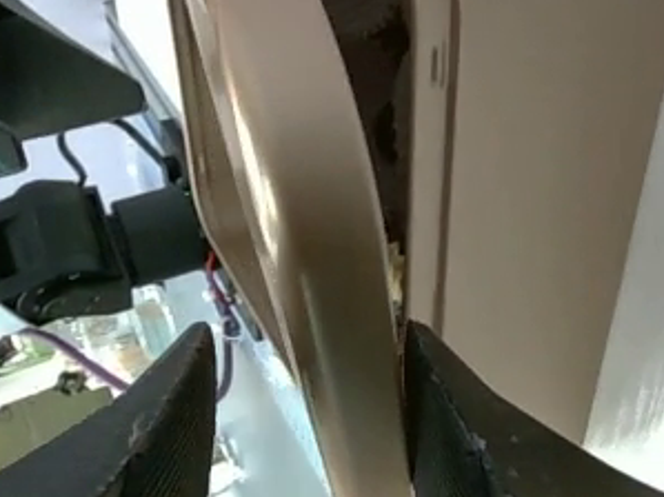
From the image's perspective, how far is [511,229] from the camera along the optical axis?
0.595 ft

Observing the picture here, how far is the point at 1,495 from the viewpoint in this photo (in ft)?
0.264

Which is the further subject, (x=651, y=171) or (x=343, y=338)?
(x=651, y=171)

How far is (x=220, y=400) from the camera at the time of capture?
2.700 ft

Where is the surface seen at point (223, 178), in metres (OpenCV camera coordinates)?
(-0.045, -0.029, 0.355)

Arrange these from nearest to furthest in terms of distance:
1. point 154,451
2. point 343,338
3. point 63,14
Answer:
1. point 154,451
2. point 343,338
3. point 63,14

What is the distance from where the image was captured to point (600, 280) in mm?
207

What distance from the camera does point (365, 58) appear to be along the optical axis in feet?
0.802

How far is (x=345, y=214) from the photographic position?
110 mm

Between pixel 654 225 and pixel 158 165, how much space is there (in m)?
0.534

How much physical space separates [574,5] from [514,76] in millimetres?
17

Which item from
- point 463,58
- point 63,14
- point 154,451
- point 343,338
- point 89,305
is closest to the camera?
point 154,451

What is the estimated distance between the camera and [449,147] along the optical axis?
0.162 metres

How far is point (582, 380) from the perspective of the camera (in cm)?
22.8

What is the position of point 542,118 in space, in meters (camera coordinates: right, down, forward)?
(0.041, -0.025, 0.169)

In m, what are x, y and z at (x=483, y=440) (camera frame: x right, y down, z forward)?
(0.016, 0.021, 0.095)

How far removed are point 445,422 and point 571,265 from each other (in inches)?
4.05

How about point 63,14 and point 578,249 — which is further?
point 63,14

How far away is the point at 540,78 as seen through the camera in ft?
0.536

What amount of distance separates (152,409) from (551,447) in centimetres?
4.8

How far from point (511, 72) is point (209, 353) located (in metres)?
0.075

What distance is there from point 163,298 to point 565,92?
0.731 meters
